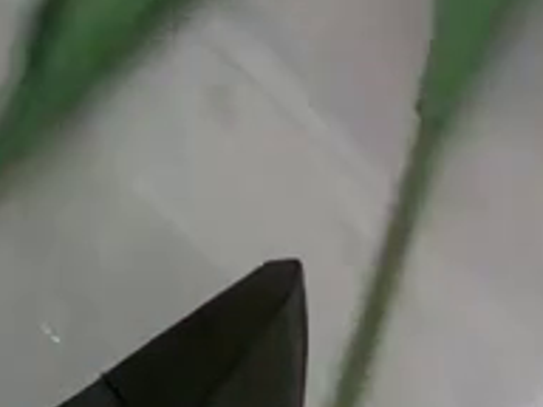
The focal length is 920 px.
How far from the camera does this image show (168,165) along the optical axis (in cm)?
20.0

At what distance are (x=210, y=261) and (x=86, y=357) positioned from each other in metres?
0.030

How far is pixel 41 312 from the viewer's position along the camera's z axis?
0.629ft

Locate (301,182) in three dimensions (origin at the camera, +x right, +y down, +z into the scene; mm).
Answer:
(7, -5, 191)

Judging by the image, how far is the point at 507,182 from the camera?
18.1 cm

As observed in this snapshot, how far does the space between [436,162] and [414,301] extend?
3.0cm

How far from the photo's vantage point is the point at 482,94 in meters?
0.191

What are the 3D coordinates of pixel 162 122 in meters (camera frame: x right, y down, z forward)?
(-0.023, -0.018, 0.206)

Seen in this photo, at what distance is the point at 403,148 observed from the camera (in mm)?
190

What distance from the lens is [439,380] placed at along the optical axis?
168 mm

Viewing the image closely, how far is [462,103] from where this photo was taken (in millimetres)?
191

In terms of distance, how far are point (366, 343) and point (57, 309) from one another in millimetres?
62

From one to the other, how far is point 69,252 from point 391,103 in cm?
7.4

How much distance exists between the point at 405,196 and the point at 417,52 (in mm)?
36

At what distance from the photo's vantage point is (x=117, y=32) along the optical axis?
0.697ft

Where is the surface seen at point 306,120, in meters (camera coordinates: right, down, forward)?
(0.008, -0.018, 0.198)

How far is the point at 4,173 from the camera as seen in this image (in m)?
0.208

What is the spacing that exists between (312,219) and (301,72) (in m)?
0.036
